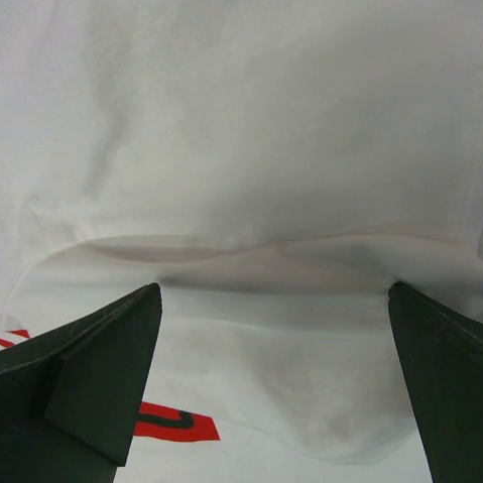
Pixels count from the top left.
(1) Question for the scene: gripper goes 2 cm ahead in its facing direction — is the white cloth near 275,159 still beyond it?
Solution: yes
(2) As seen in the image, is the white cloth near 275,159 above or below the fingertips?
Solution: above
